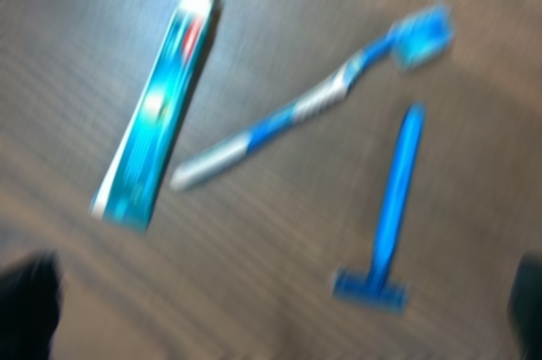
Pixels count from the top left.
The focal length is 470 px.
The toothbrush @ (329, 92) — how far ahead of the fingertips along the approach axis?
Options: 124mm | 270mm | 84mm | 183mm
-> 183mm
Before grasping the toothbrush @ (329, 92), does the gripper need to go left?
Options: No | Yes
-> No
